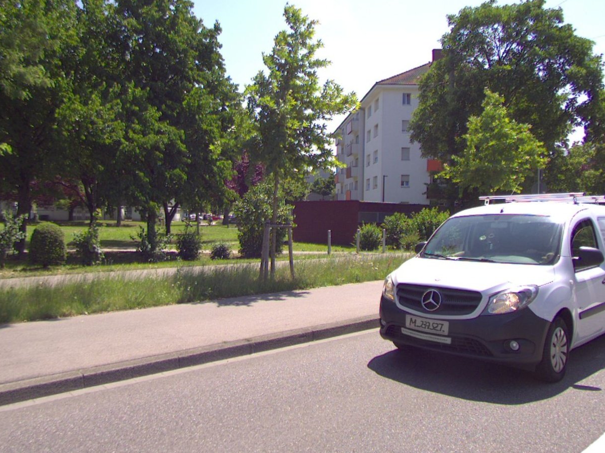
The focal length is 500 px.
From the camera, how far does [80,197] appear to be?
2550 centimetres

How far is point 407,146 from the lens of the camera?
5123 cm

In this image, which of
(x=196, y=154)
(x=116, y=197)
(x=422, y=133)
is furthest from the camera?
(x=422, y=133)

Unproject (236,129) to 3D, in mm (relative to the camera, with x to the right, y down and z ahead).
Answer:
(-1496, -2096, 11002)

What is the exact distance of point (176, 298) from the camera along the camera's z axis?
7.93 m

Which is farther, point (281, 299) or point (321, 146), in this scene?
point (321, 146)

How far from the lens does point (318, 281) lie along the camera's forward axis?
10.4m

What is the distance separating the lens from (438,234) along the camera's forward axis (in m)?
6.58

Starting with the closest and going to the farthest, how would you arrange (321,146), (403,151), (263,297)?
(263,297) < (321,146) < (403,151)

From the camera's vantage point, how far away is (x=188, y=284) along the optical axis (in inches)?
344

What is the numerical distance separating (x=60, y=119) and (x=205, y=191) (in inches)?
216

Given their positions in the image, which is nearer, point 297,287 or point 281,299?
point 281,299

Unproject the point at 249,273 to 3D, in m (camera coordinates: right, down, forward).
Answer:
(-1.02, 0.85, 9.46)

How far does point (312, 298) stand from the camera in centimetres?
861

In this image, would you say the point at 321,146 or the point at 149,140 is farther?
the point at 149,140

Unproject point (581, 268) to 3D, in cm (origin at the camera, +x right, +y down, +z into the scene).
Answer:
(297, 43, 571)

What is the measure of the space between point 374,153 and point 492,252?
4939 centimetres

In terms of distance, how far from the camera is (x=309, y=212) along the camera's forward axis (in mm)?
28357

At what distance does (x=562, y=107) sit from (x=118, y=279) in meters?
29.2

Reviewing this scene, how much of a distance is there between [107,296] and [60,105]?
794 centimetres

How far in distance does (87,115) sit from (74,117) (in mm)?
998

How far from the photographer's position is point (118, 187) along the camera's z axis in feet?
49.9

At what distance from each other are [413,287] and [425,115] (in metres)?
26.1
